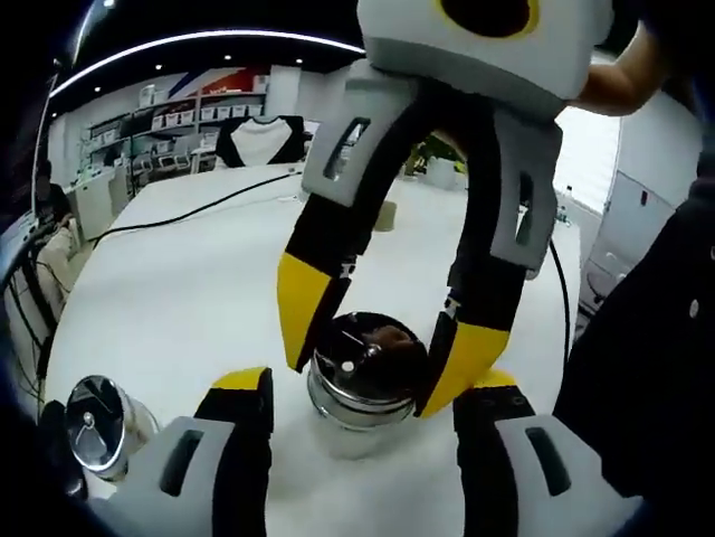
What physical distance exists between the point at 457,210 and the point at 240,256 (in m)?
0.51

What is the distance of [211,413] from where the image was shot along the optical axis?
0.201 feet

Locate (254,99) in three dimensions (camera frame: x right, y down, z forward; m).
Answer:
(-2.244, -3.367, 3.459)

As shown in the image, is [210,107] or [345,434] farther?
[210,107]

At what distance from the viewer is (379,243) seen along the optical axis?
0.37m

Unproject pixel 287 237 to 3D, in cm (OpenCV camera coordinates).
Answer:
(-12.5, -4.6, 36.3)

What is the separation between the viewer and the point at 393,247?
36.0 cm

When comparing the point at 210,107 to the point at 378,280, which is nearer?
the point at 378,280

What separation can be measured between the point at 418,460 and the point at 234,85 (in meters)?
5.52

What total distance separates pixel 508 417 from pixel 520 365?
0.548 feet

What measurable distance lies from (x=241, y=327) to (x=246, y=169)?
3.197ft

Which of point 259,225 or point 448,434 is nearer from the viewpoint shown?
point 448,434

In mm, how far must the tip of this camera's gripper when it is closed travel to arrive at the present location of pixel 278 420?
83

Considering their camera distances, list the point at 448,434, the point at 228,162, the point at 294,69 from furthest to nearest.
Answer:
the point at 294,69, the point at 228,162, the point at 448,434

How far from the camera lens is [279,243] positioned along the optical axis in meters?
0.35

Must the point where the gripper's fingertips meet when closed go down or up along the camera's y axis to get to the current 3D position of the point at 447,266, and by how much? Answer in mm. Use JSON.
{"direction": "up", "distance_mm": 50}

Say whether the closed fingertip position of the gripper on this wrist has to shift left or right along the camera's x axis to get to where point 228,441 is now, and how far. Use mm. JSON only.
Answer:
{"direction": "left", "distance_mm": 41}

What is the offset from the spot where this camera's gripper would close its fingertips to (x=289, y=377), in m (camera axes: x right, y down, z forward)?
(-0.057, 0.038, 0.041)

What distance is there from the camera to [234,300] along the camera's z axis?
231 mm

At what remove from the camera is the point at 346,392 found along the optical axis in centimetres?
9.4

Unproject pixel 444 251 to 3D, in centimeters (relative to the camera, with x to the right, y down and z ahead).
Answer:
(12.7, -2.4, 36.5)

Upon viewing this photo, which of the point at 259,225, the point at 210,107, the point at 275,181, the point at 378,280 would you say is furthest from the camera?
the point at 210,107

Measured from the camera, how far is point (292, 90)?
3.71 meters

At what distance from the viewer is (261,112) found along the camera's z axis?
3688mm

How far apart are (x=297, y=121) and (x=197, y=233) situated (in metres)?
1.00

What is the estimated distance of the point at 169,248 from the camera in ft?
1.01

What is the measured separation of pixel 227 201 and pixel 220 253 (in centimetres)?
28.7
